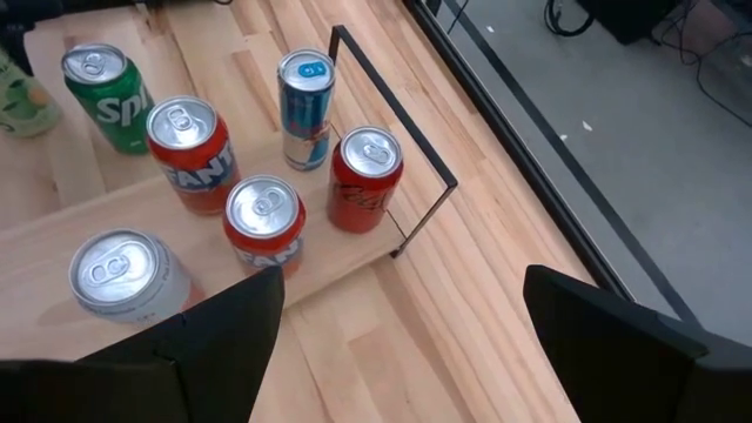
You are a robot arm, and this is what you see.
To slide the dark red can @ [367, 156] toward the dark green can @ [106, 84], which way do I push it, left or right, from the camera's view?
left

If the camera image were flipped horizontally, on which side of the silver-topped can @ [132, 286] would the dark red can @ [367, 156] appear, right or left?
left

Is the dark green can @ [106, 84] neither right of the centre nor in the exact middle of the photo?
yes

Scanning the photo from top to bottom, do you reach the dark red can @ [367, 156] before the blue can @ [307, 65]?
no

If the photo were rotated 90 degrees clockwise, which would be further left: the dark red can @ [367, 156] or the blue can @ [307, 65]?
the dark red can

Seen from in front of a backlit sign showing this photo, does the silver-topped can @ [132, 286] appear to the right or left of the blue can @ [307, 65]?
left

